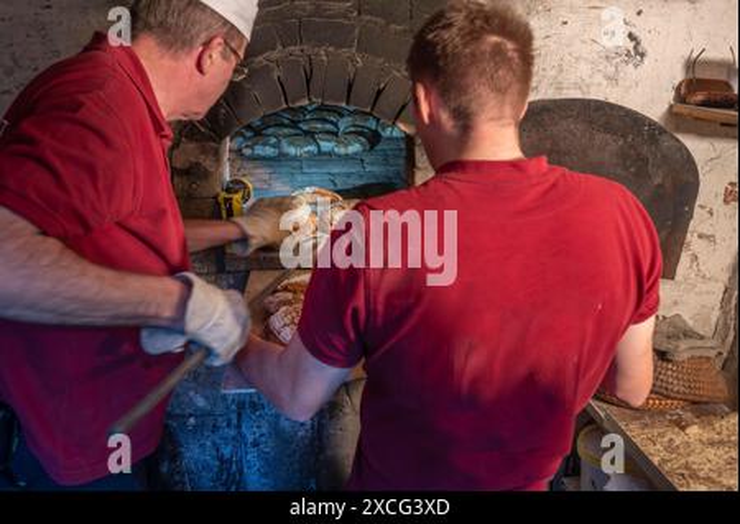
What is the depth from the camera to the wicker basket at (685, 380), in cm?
209.2
